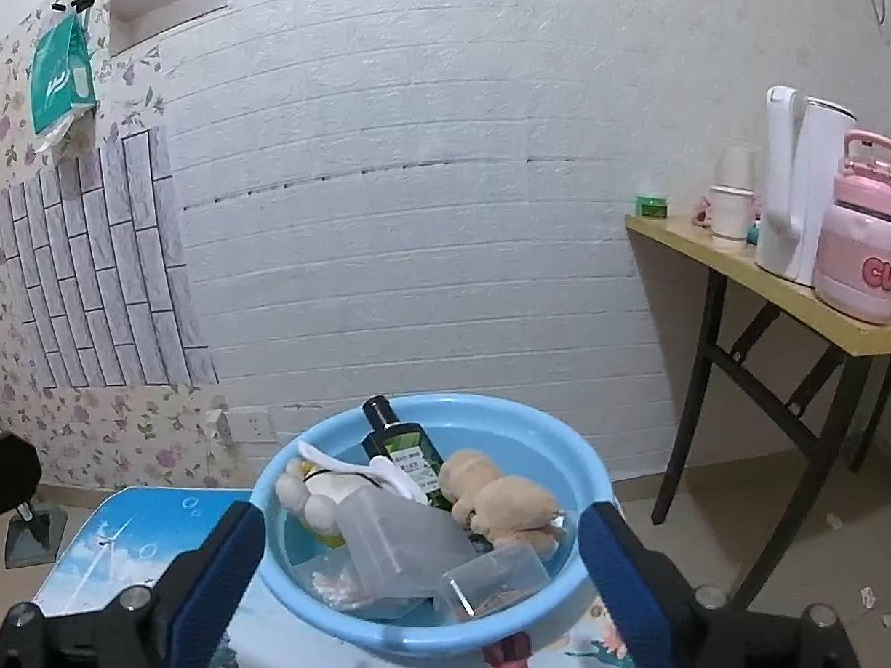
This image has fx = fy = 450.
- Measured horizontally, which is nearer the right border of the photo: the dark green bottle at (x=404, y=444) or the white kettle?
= the white kettle
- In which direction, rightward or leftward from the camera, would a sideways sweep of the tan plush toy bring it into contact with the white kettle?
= rightward
